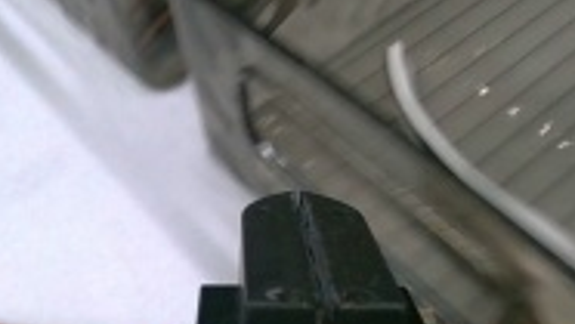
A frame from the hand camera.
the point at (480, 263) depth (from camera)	13.0cm
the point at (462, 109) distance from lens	23.2cm
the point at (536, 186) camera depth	21.1cm
